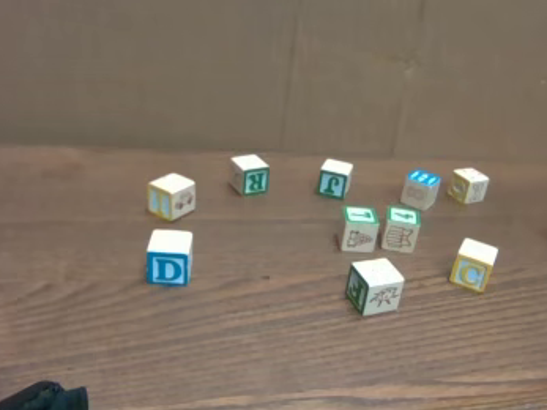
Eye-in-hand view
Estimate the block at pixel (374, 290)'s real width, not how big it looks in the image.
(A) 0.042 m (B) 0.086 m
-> A
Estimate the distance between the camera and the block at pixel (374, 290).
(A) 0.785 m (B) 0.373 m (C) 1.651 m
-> B
